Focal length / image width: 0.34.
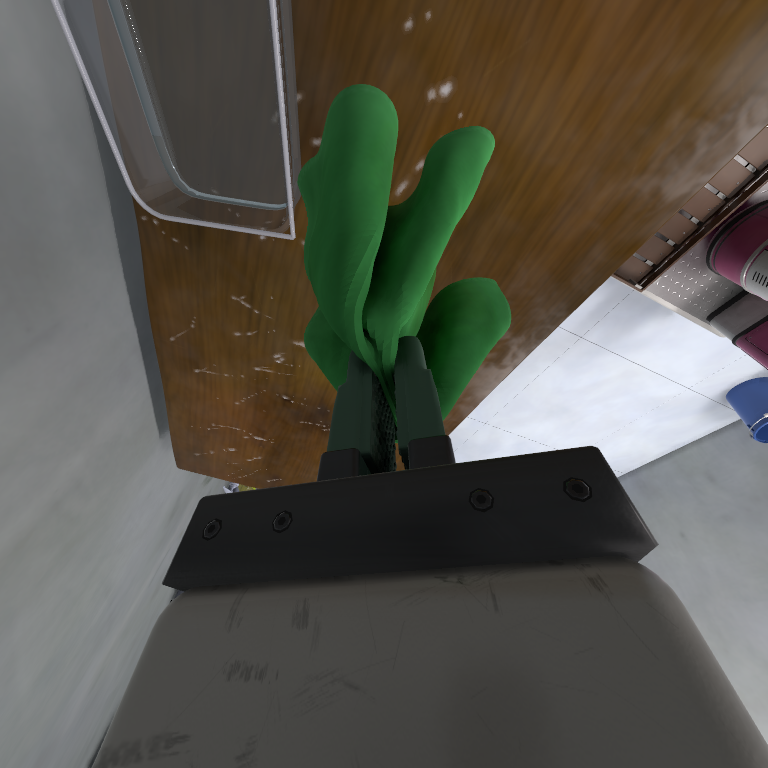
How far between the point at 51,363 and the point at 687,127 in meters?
0.700

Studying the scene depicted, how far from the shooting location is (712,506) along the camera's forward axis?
5.922ft

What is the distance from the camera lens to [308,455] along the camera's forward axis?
0.637 m

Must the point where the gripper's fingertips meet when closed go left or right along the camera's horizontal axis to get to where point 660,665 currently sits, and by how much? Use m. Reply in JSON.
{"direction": "right", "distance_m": 0.032}

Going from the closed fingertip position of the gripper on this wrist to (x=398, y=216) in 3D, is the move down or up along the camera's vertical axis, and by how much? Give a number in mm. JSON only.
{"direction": "up", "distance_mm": 91}

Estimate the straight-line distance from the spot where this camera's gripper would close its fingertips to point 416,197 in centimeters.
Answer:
10.0

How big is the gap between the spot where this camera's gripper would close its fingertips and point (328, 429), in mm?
458

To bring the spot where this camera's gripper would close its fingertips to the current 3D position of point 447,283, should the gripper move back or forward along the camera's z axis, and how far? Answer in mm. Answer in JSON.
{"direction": "forward", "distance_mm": 217}

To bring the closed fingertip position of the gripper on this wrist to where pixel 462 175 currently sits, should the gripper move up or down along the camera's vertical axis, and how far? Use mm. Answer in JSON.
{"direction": "up", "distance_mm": 97}

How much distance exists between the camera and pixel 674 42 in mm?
212

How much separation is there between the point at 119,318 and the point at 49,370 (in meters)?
0.121

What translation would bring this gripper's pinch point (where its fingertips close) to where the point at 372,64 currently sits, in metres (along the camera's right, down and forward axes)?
(-0.013, -0.246, 0.100)

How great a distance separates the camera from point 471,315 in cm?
18.9

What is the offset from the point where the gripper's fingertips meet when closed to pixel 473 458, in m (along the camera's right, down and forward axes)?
(0.710, 0.599, 2.218)

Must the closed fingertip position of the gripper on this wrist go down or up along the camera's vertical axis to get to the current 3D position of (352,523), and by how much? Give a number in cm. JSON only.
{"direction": "down", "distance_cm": 3.4}

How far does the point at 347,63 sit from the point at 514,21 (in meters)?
0.124

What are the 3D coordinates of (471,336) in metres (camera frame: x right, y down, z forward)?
(0.053, -0.029, 0.179)

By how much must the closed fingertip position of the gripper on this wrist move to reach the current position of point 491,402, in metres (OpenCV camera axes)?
(0.688, 0.124, 1.765)

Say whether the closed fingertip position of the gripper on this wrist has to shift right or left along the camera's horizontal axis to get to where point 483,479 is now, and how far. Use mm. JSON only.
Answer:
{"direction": "right", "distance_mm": 17}

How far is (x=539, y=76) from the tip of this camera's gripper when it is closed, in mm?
279
